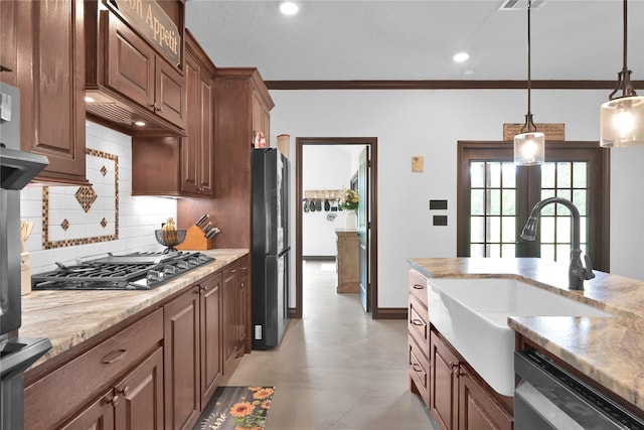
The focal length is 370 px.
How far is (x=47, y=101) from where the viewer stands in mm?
1256

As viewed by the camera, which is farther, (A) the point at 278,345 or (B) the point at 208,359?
(A) the point at 278,345

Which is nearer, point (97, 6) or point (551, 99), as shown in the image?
point (97, 6)

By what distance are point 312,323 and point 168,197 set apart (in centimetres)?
207

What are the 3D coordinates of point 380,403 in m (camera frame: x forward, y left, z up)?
(2.41, -0.38, -1.22)

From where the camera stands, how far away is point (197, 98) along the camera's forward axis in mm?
2877

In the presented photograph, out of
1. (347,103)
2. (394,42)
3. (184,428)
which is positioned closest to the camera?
(184,428)

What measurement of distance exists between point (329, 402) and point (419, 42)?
9.94 ft

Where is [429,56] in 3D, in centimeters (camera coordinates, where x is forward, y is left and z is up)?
(363, -105, 154)

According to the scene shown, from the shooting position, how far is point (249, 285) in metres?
3.23

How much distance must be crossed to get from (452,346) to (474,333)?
0.43 m

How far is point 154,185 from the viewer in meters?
2.60

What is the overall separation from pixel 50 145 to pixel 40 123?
0.26 feet

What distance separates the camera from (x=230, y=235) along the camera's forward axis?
3.26 meters

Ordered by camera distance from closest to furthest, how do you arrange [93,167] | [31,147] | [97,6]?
[31,147] → [97,6] → [93,167]

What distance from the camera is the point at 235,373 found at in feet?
9.39

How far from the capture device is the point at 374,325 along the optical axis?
13.3 feet

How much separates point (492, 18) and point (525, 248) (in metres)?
2.71

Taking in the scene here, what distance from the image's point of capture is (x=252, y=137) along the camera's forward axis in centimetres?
328

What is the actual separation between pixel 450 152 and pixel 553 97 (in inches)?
54.3

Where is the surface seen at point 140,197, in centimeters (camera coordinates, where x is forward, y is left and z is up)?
(272, 133, 13)

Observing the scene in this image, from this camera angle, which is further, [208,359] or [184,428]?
[208,359]

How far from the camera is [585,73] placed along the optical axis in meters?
4.08
